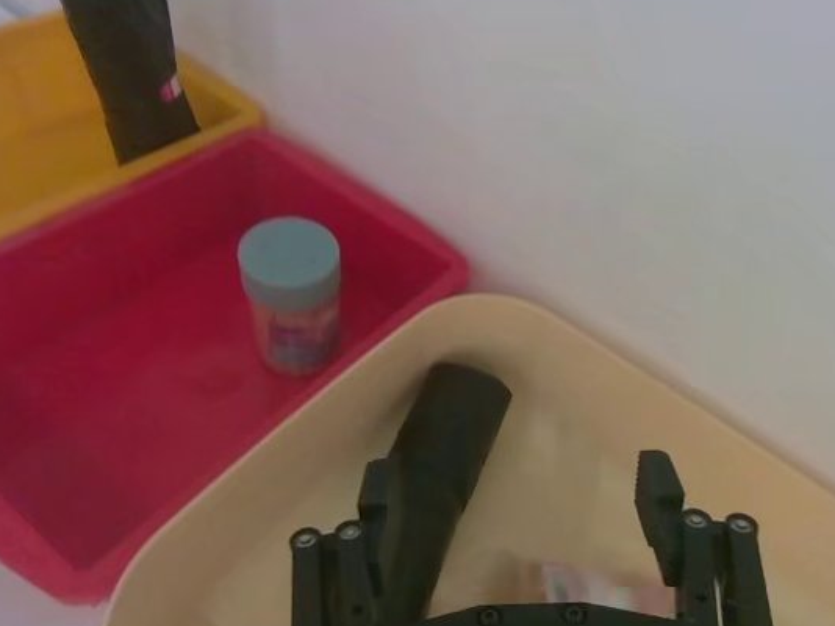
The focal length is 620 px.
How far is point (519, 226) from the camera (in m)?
0.328
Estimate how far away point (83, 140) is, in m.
0.441
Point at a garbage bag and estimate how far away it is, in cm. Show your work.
Location: (122, 57)
Edge pixels: (89, 75), (174, 45)
Apparent size = sqrt((174 - 89)^2 + (75 - 45)^2) = 90 px
Physical size: about 4.7 cm
Distance from the camera = focal length * physical size / apparent size = 620 * 4.7 / 90 = 32.4 cm
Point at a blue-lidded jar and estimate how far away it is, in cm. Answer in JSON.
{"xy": [296, 291], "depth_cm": 29.5}
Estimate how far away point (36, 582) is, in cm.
21.4
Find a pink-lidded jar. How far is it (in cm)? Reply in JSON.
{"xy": [577, 586], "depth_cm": 29.8}
